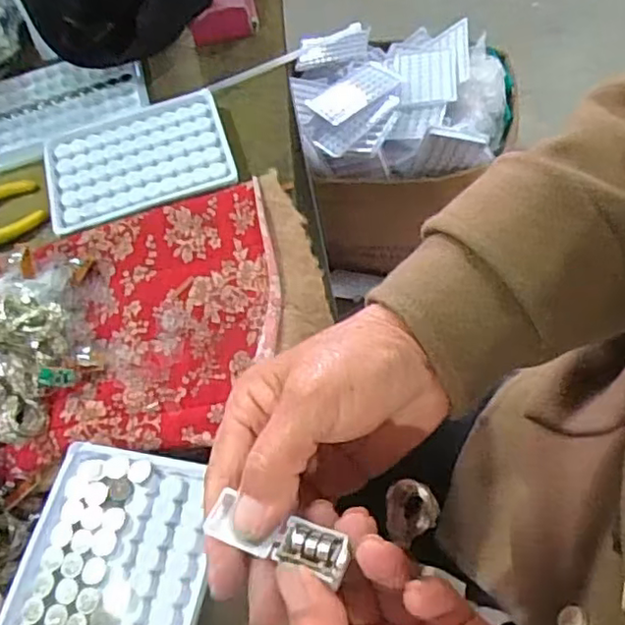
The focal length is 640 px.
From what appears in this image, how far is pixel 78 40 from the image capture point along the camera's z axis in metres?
0.469

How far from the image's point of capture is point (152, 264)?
404 millimetres

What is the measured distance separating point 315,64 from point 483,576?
2.960ft

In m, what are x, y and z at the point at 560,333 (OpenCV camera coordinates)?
(0.112, 0.010, 0.288)

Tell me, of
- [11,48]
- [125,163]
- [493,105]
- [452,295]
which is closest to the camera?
[452,295]

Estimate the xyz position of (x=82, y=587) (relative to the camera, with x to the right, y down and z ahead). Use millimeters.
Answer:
(-109, 130, 302)

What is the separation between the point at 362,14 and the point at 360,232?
925mm

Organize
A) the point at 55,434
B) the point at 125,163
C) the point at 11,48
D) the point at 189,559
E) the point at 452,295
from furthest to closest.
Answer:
the point at 11,48 → the point at 125,163 → the point at 55,434 → the point at 189,559 → the point at 452,295

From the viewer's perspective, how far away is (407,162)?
939mm

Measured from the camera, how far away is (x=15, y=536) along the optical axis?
33.5 centimetres

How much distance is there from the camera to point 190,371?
363mm

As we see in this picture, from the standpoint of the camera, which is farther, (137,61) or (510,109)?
(510,109)

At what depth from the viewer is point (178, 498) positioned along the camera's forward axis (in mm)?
322

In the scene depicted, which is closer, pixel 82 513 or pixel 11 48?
pixel 82 513

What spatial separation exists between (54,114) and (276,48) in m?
0.183

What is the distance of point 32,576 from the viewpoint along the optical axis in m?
0.308

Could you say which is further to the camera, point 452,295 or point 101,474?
point 101,474

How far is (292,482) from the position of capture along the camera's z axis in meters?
0.240

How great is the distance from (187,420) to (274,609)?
0.137 m

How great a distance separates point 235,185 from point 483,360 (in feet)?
0.735

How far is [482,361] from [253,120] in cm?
28.7

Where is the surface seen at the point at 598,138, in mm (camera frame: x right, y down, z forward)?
(129, -79, 288)

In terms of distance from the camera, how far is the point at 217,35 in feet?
1.675
